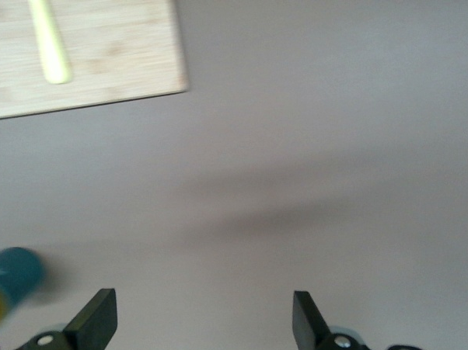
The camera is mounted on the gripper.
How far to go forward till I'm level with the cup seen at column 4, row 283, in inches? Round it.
Approximately 8 in.
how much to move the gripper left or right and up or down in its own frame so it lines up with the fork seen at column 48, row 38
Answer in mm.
Left by 218 mm, then up by 225 mm.
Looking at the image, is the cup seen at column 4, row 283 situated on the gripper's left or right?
Left.
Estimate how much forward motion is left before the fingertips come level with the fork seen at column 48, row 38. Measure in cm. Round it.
Approximately 25 cm.
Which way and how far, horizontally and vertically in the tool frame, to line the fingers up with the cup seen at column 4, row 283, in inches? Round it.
Left by 10 in, then down by 3 in.
